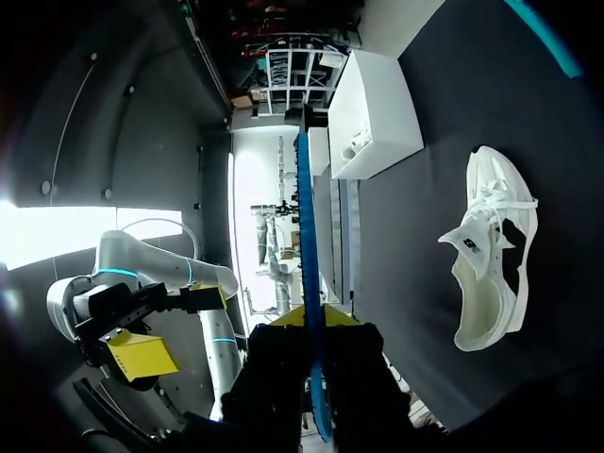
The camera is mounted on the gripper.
If you stretched a string from the spot at (414, 129) straight to the spot at (378, 297), how long would it be? (in m) 0.59
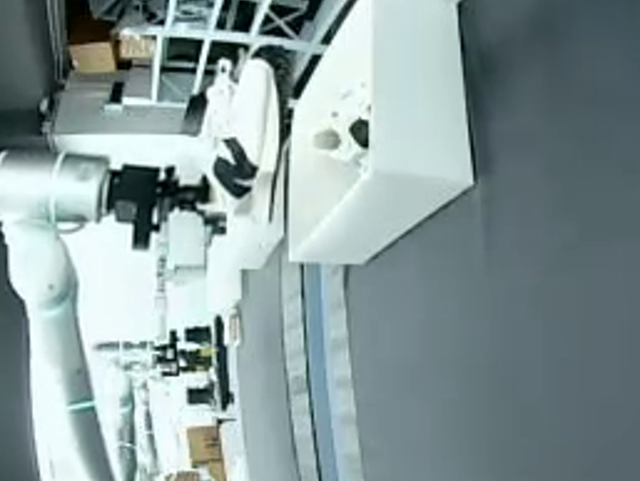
If you stretched a string from the spot at (531, 305) straight to the spot at (135, 404), how long would it be? (in m) 1.53
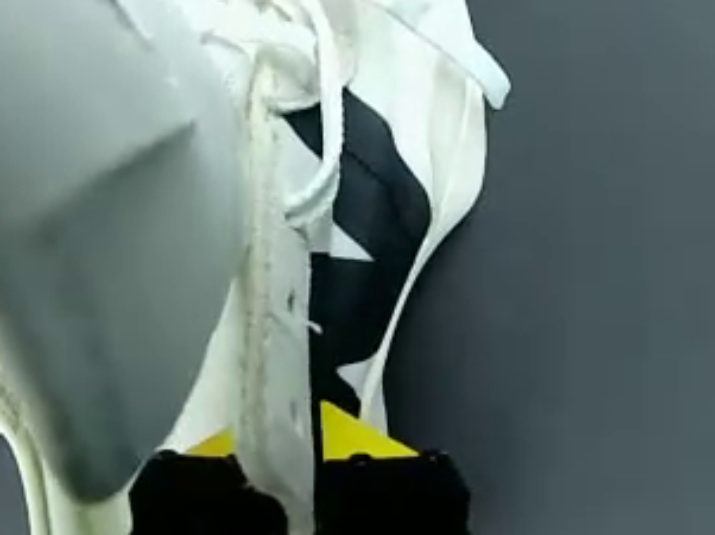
If you stretched a string from the spot at (519, 32) straight to the spot at (647, 198), how long would it be? (in m) 0.08
